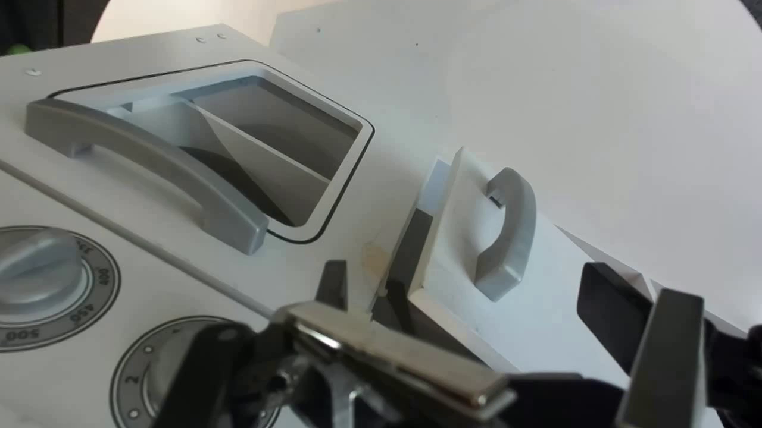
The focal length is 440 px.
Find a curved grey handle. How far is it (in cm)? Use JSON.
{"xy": [67, 125], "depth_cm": 20.5}
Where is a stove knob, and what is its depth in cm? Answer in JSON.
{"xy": [40, 260], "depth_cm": 16.0}
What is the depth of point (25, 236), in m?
0.172
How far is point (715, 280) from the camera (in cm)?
49.6
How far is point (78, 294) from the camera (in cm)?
16.3
